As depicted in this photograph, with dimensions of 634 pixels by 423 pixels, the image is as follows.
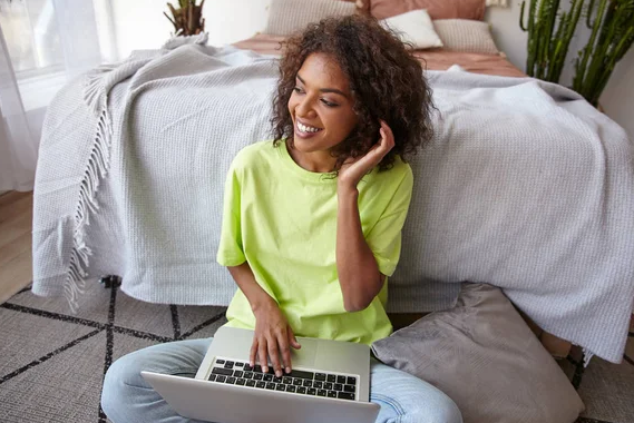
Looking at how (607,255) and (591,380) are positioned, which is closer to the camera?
(607,255)

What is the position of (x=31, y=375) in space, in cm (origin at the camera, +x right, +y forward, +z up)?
(-70, 117, -40)

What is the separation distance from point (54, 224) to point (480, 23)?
241 centimetres

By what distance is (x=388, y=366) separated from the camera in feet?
3.05

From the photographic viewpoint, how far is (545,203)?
1.08m

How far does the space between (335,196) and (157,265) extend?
56 cm

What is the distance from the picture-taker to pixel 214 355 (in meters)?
0.87

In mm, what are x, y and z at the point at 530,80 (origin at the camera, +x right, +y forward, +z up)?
(670, 1495, 410)

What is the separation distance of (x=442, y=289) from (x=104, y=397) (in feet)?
2.64

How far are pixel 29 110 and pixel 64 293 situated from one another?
1.18 meters

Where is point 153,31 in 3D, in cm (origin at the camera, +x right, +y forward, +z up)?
(-108, 317, 119)

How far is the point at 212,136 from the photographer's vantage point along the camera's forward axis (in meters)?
1.13

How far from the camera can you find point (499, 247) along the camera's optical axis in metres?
1.11

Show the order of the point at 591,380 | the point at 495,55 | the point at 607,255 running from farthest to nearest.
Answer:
the point at 495,55 → the point at 591,380 → the point at 607,255

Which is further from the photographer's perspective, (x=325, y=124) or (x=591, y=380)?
(x=591, y=380)

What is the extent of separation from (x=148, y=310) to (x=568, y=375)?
119 cm

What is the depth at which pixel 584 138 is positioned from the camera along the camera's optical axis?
1.09 meters

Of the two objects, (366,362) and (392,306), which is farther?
(392,306)

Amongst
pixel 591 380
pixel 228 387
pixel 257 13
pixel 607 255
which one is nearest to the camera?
pixel 228 387

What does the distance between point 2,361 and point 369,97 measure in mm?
1122

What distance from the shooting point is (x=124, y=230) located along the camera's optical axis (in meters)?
1.23

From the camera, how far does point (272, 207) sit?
0.93m

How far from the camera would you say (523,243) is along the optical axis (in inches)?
43.4
